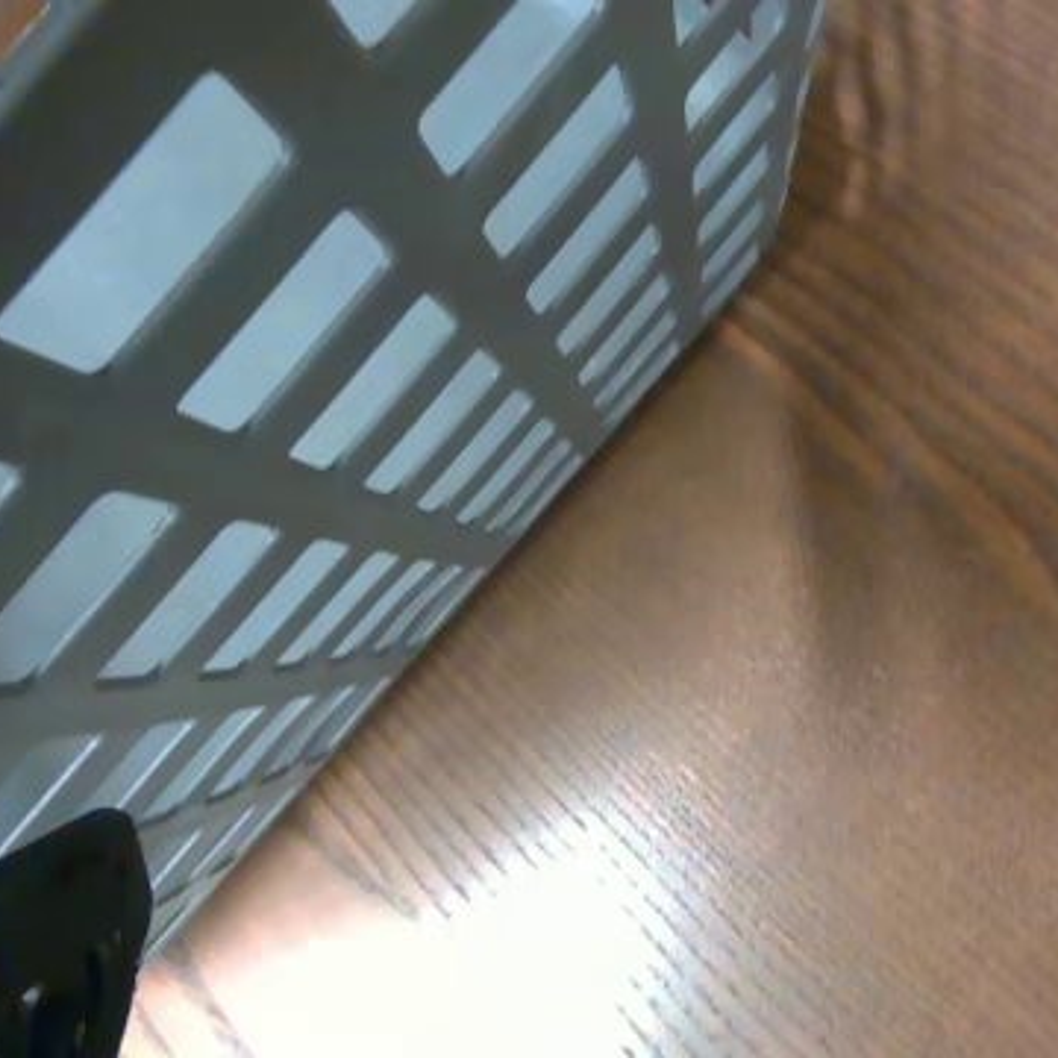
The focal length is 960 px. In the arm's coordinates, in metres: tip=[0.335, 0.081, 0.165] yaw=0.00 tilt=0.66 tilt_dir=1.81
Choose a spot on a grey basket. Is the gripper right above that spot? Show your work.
Grey basket: pixel (174, 298)
Spot straight below the gripper: (704, 765)
Error right in the picture ≈ -0.032 m
Error up in the picture ≈ 0.050 m
Picture right, in the arm's axes = (cos(yaw), sin(yaw)) = (cos(0.00), sin(0.00)) = (1.000, 0.000)
Picture up, in the arm's axes = (-sin(yaw), cos(yaw)) = (0.000, 1.000)
Move = error right × picture right + error up × picture up = -0.032 × (1.000, 0.000) + 0.050 × (0.000, 1.000) = (-0.032, 0.050) m
New position = tip + move = (0.335, 0.081) + (-0.032, 0.050) = (0.303, 0.131) m
Length of the move = √((-0.032)² + 0.050²) = 0.059 m
Lined up (within 0.02 m)? 0.059 ≥ 0.02, so no
